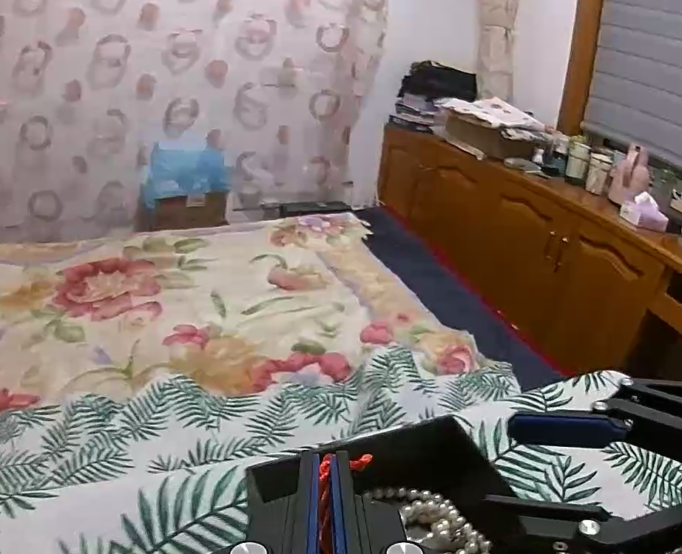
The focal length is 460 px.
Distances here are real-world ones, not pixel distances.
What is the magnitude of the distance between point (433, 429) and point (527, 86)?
211.0 cm

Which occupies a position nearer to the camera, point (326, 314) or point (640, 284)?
point (326, 314)

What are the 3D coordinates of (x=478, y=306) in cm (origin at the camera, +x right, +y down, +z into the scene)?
(34.1, 6.6, 109.9)

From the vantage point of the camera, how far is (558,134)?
173.6cm

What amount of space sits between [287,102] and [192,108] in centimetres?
42.2

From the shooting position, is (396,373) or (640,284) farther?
(640,284)

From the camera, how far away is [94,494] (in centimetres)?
22.7

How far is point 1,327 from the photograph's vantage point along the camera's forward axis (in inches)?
30.54

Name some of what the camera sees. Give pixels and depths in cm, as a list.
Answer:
- brown box [166, 214]: 171.2 cm
- wooden cabinet [532, 241]: 152.4 cm
- floral bedspread [148, 323]: 87.2 cm
- palm-leaf cloth [89, 514]: 21.4 cm

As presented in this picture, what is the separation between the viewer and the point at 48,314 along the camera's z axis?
852 millimetres

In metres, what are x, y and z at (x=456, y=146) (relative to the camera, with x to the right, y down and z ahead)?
(0.485, -0.563, 1.837)

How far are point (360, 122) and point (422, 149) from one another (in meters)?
0.350

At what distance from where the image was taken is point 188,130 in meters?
1.853

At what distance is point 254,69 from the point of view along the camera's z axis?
72.50 inches

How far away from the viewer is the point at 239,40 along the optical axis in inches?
69.10

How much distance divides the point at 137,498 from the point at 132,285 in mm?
865

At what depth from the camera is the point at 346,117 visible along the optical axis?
209.4 centimetres

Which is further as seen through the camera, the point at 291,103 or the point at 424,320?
the point at 291,103
